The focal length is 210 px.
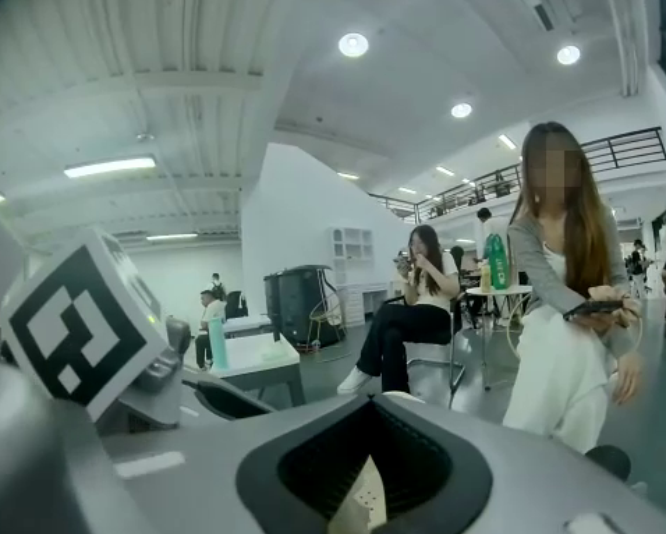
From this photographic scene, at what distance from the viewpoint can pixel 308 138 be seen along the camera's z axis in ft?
19.715

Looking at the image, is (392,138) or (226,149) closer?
(226,149)

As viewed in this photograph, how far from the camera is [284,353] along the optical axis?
0.958 meters

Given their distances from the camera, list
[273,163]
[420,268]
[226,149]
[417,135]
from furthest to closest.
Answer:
[417,135], [273,163], [226,149], [420,268]

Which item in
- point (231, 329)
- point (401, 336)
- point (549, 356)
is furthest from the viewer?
point (231, 329)

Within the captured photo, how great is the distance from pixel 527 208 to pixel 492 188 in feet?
19.349

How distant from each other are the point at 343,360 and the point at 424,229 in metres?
1.509

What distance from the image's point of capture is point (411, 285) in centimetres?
138.1

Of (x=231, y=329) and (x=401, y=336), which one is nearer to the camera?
(x=401, y=336)

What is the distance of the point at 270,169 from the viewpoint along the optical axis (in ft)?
11.442

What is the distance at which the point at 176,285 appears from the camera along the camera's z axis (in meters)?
4.602

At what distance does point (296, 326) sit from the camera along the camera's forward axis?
2.496 m

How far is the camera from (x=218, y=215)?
179.22 inches

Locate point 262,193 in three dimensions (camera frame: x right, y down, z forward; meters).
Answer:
(-1.130, -1.175, 3.308)

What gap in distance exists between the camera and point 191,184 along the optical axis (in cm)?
290.1

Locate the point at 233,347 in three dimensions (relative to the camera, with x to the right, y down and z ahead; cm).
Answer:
(-60.6, 46.2, 116.7)

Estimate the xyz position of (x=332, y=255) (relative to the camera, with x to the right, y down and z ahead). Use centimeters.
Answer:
(-1.5, -20.4, 382.9)

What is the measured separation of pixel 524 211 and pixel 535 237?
0.103 m

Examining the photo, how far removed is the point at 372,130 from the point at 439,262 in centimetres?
587.6

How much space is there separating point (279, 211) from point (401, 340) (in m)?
2.968

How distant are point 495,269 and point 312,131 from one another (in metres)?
6.295

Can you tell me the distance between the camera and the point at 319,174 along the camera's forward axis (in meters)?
4.028

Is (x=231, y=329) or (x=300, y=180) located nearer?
(x=231, y=329)
